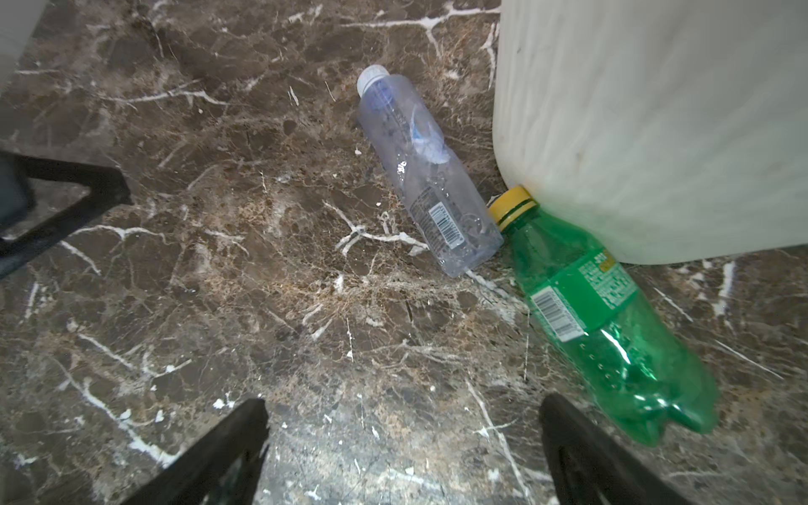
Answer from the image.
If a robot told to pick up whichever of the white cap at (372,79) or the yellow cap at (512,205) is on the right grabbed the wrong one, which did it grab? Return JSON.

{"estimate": "the white cap"}

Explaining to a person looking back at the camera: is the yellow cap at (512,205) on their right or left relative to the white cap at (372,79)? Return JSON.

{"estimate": "left"}

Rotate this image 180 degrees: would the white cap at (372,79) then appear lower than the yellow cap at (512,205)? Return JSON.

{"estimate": "yes"}

